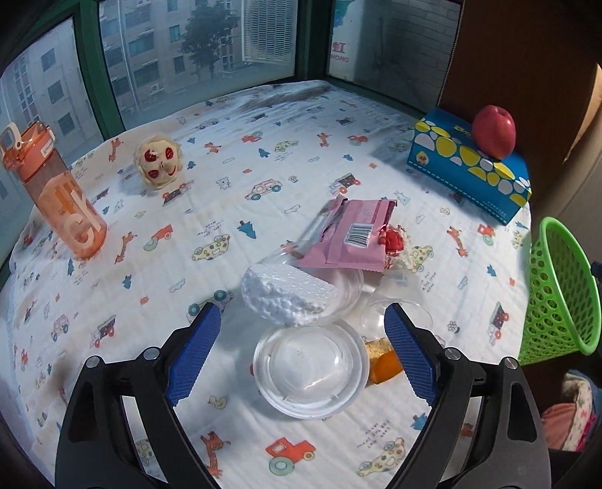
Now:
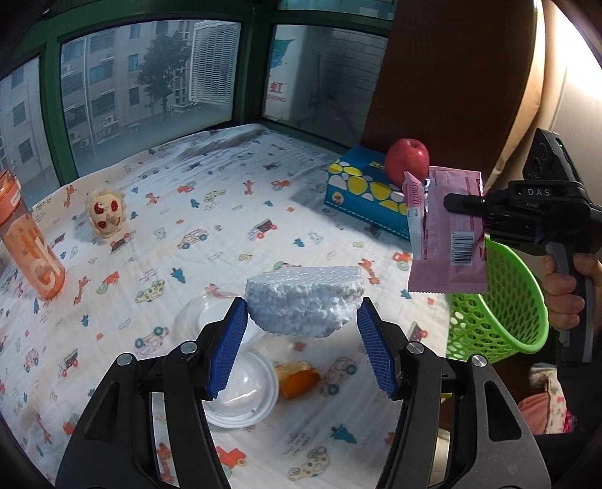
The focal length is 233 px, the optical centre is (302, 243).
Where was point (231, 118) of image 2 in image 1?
[294, 74]
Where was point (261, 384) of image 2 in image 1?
[348, 364]
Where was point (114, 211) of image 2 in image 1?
[169, 159]
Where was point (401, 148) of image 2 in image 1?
[490, 114]
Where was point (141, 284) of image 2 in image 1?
[200, 239]
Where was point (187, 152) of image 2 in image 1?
[250, 104]
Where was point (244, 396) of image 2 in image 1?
[324, 379]
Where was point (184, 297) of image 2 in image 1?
[254, 255]
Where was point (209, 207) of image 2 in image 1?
[281, 157]
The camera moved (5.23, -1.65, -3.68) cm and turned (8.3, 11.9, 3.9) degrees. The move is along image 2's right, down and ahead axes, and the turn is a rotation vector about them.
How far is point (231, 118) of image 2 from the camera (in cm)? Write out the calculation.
Match in image 1: (294, 74)
Lens distortion: too large to triangulate
Depth by eye ≈ 71.6 cm
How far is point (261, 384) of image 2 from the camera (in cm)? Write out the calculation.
Match in image 1: (348, 364)
Lens distortion: too large to triangulate
Depth by eye ≈ 20.6 cm
